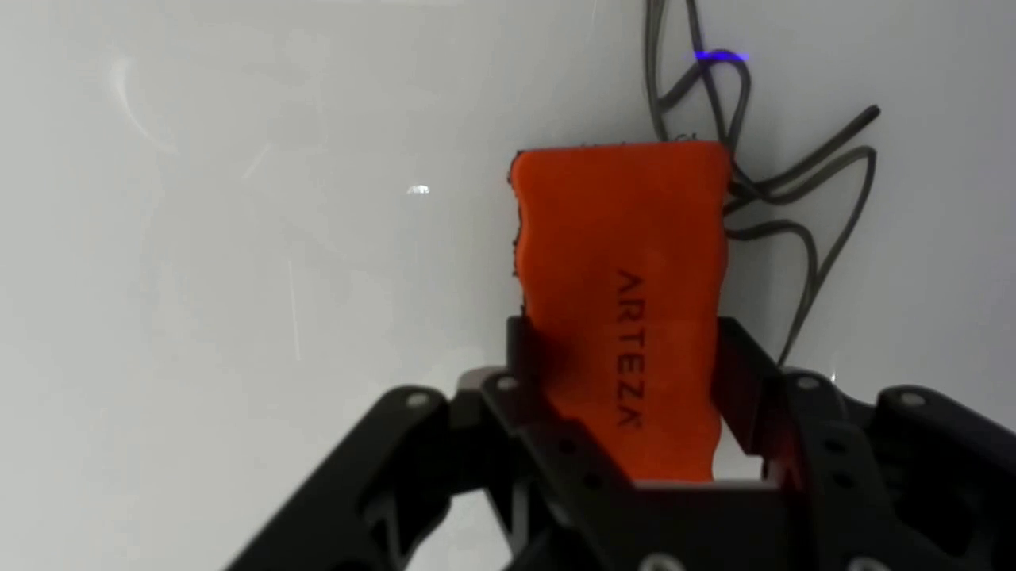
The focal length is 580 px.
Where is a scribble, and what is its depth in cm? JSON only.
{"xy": [813, 274], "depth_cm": 19.0}
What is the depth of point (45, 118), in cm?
16.4
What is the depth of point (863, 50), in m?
0.172
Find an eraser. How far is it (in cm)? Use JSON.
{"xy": [623, 239], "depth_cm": 14.7}
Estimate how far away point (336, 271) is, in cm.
18.3
